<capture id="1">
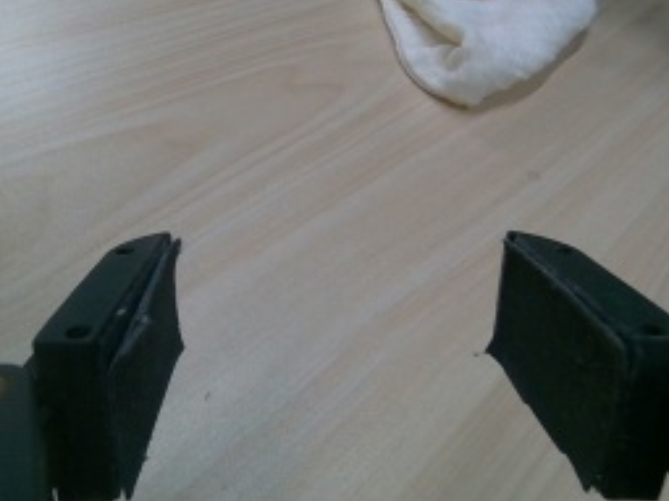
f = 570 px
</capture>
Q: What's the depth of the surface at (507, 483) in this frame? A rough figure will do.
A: Approx. 17 cm
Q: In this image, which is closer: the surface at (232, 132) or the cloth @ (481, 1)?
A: The surface at (232, 132)
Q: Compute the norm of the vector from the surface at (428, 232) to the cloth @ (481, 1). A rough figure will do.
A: Approx. 15 cm
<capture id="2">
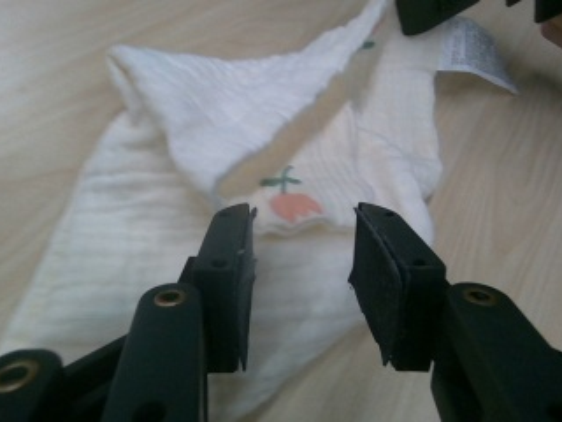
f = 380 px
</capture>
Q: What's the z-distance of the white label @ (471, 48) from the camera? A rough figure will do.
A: Approx. 25 cm
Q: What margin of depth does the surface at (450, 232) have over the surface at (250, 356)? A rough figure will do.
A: Approx. 5 cm
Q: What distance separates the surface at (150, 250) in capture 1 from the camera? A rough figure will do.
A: Approx. 9 cm
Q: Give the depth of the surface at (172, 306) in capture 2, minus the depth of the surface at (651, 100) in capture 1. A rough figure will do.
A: -26 cm
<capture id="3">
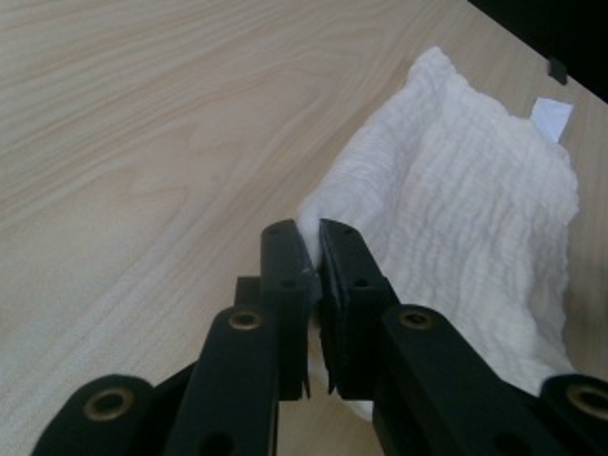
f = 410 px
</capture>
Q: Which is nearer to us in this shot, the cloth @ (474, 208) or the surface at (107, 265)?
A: The surface at (107, 265)
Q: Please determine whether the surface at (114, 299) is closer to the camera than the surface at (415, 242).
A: Yes
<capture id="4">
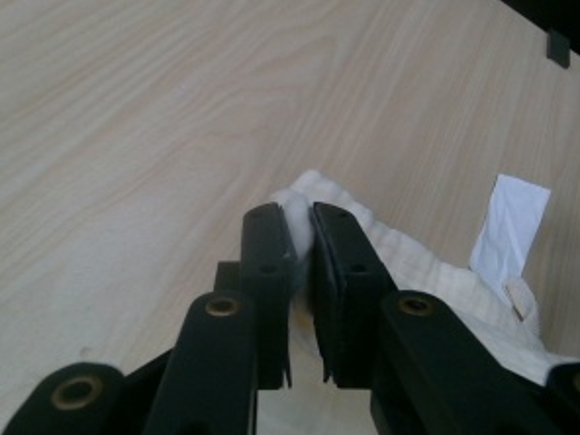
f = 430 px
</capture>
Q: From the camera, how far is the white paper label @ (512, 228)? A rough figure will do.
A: Approx. 25 cm
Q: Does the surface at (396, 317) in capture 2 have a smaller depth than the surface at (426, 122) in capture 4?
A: Yes
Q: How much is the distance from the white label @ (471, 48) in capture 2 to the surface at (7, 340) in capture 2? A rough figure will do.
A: Approx. 28 cm
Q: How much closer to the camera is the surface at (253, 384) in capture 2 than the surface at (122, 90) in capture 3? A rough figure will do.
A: 6 cm
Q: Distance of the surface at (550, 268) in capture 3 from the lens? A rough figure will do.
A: Approx. 23 cm
